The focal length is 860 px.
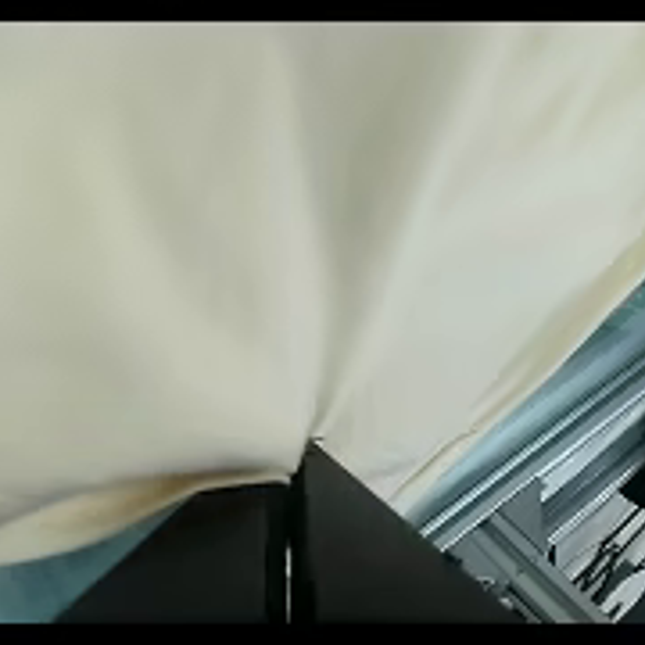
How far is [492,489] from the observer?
0.408 meters

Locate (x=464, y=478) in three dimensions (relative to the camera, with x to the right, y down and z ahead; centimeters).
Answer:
(6.4, 7.0, 38.7)

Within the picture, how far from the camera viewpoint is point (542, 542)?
15.62 inches

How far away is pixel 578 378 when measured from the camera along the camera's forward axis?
40.3 centimetres

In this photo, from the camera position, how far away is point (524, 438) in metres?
0.411

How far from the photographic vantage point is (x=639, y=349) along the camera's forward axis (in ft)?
1.446

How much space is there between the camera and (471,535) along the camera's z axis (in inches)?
15.54

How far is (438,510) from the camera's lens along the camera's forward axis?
394 millimetres

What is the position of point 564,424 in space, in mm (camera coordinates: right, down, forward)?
(121, 51, 434)

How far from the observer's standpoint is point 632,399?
1.533 ft

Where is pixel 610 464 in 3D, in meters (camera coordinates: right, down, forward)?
(0.184, 0.090, 0.553)

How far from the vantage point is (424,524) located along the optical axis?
39.2cm
